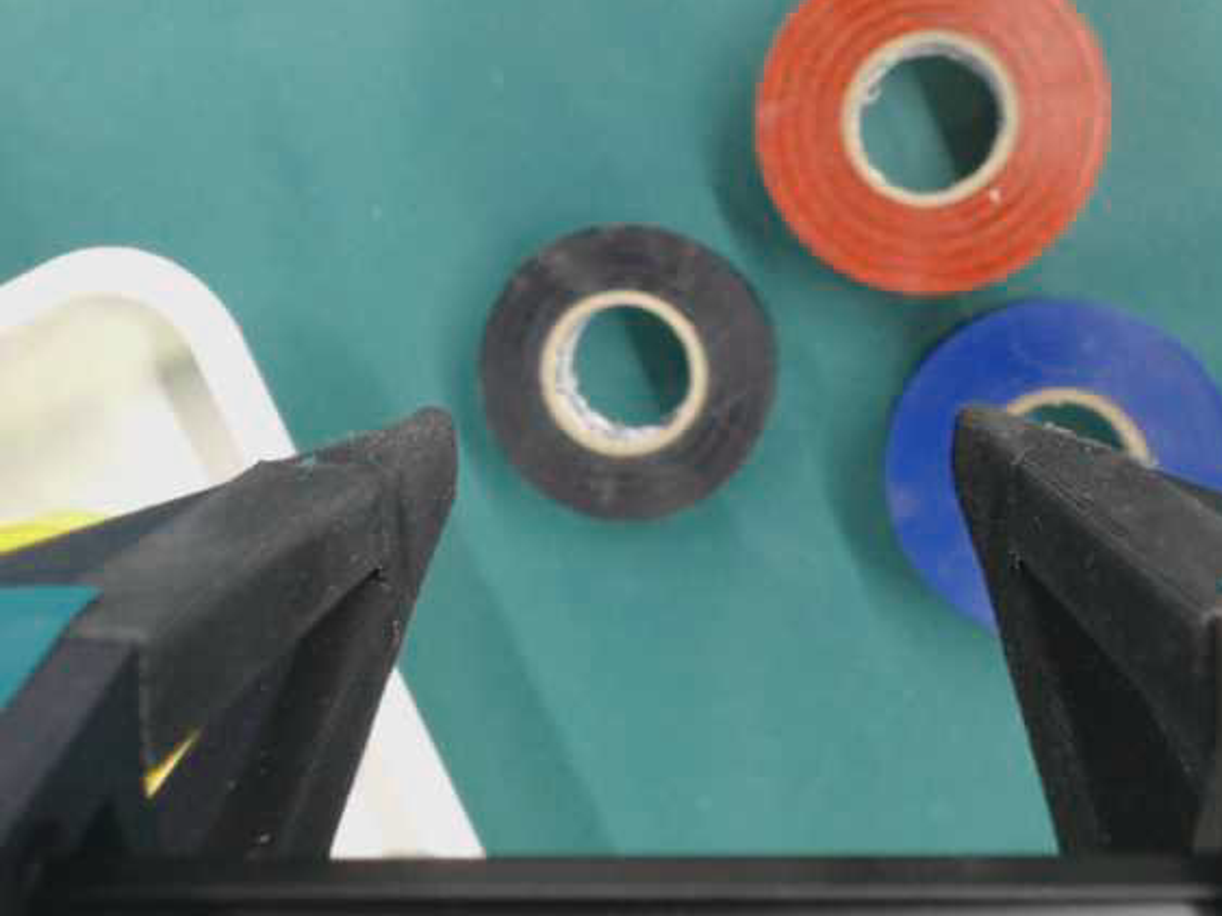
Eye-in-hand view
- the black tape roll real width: 3 in
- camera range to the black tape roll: 13 in
